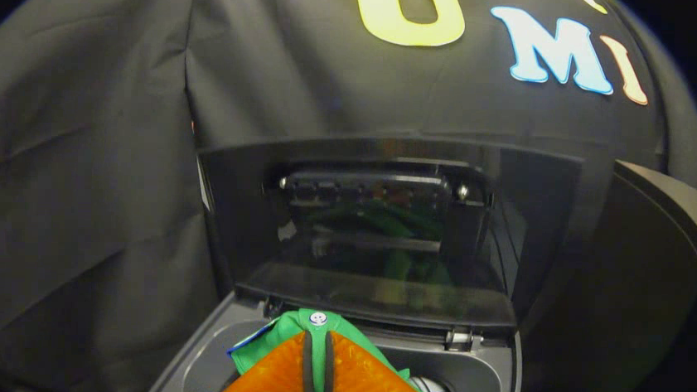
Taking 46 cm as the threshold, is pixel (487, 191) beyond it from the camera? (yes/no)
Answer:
no
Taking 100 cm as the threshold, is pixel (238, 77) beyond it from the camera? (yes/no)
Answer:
no
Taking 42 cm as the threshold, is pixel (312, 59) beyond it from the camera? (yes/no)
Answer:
yes
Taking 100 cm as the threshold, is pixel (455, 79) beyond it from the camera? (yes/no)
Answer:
no
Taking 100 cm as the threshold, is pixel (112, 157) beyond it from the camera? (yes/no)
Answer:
no
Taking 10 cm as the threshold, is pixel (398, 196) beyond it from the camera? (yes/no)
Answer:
yes
